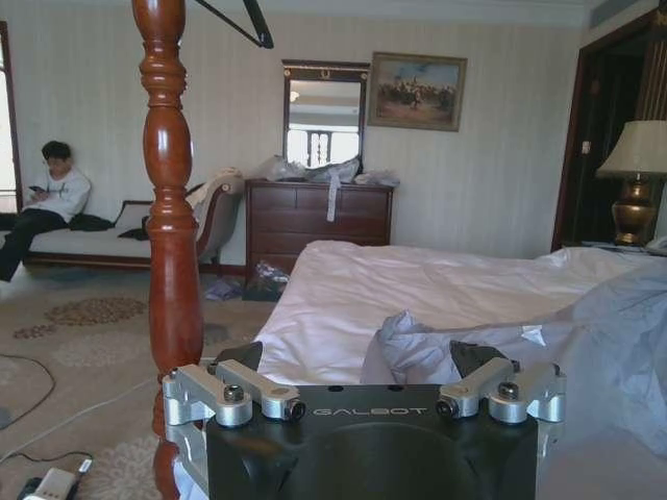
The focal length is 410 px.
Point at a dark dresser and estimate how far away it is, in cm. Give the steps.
Location: (286, 213)
Opposite edges: (246, 229), (390, 229)
Apparent size = 390 - 246 = 144 px
Actual size ~ 116.0 cm
Distance from the camera = focal length * actual size / apparent size = 410 * 116.0 / 144 = 330.3 cm
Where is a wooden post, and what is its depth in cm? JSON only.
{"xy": [161, 18], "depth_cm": 65.0}
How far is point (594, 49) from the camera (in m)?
3.291
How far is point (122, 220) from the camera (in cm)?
364.8
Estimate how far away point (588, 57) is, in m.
3.404
